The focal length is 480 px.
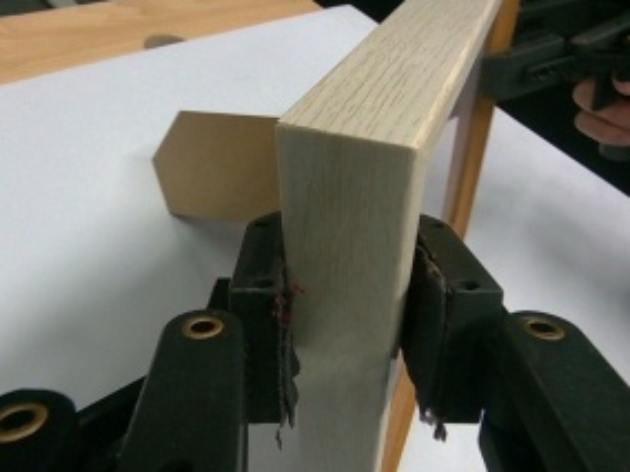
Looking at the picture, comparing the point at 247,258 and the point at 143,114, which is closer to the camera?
the point at 247,258

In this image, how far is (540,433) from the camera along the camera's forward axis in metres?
0.06

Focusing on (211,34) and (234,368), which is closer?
(234,368)

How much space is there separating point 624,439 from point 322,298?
4.8 centimetres

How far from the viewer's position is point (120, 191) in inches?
11.09

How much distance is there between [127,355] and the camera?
0.22m

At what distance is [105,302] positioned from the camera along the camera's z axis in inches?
9.21

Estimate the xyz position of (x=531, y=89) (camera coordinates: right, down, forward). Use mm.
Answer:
(115, -78, 260)

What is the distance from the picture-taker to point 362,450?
0.10 meters

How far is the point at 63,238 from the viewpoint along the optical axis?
24.8 cm

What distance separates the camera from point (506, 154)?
1.569 feet

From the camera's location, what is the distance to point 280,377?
0.263 feet

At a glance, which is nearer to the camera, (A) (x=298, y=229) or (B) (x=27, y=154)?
(A) (x=298, y=229)

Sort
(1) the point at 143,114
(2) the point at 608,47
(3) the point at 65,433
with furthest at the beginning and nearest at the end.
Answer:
(1) the point at 143,114 → (2) the point at 608,47 → (3) the point at 65,433

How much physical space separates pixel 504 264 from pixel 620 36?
0.17 metres

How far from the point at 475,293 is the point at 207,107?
324mm

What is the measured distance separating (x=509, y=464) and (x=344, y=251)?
39 mm

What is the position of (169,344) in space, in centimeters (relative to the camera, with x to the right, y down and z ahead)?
(-2.0, 1.5, 6.7)

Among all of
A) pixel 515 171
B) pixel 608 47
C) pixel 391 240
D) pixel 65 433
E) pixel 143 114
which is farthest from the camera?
pixel 515 171

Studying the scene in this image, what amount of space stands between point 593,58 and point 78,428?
0.28 metres

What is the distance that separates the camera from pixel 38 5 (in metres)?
1.41

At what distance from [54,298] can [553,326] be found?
22.3 centimetres

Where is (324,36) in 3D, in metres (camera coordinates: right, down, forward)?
(0.010, -0.210, 0.506)
